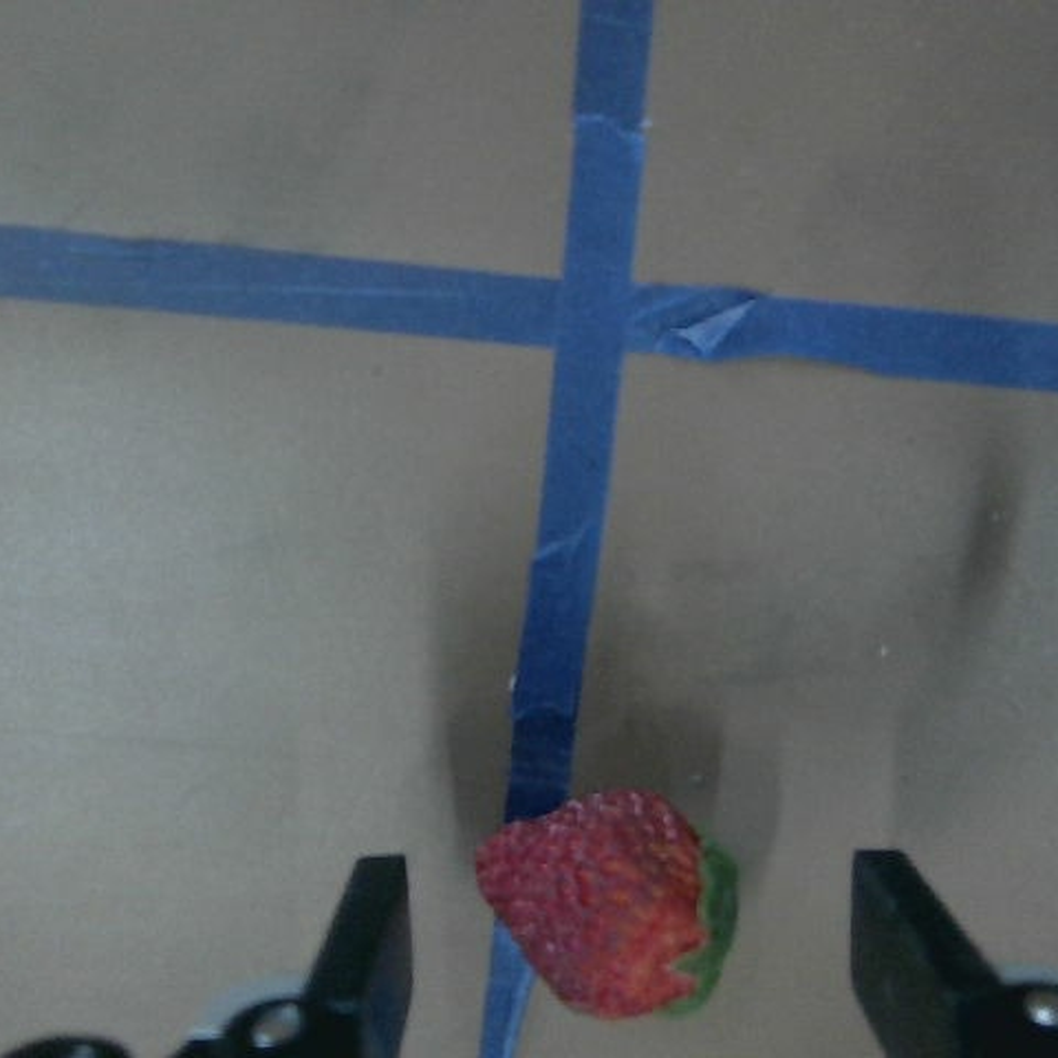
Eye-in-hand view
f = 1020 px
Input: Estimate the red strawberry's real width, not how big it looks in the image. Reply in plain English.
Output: The physical width of the red strawberry comes out to 3.1 centimetres.
